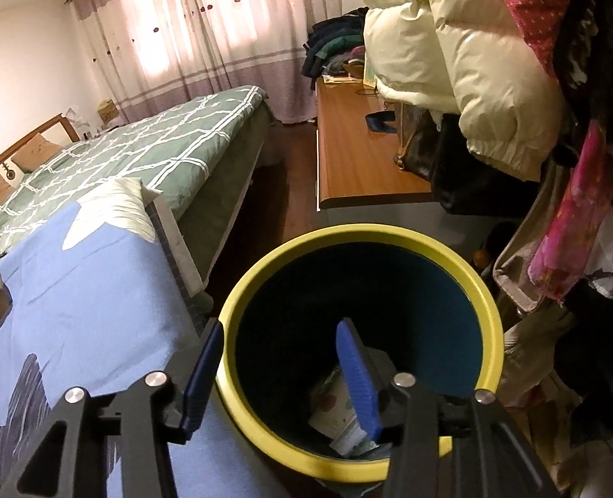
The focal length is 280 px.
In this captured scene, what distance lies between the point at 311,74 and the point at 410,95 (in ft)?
6.93

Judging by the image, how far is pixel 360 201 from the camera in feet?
1.89

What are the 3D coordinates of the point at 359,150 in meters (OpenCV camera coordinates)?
(0.148, -0.268, 0.734)

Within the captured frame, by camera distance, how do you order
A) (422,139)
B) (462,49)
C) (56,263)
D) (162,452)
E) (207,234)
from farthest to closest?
(207,234) → (422,139) → (56,263) → (462,49) → (162,452)

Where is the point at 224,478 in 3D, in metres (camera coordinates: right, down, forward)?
(-0.037, 0.113, 0.100)

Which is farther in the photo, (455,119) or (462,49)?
(455,119)

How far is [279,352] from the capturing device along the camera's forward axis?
1.007ft

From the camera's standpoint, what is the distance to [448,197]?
0.37m

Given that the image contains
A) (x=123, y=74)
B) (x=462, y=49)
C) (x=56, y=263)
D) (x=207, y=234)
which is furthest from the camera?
(x=123, y=74)

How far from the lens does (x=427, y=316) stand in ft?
0.95

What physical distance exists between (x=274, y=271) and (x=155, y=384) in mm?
214

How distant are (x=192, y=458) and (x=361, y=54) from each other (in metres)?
2.01

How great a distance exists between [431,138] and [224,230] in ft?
2.83

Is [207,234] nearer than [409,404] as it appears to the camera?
No

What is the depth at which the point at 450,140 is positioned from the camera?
0.31m

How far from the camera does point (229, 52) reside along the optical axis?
2.29m

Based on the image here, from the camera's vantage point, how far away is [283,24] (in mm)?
2067

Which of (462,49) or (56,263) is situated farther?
(56,263)

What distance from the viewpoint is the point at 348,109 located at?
1.06 m

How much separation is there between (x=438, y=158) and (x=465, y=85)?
0.17 metres

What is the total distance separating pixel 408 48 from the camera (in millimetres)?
226

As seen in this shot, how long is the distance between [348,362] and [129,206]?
33.6 centimetres

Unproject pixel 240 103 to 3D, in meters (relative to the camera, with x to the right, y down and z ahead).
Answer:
(-0.374, -0.870, 1.488)
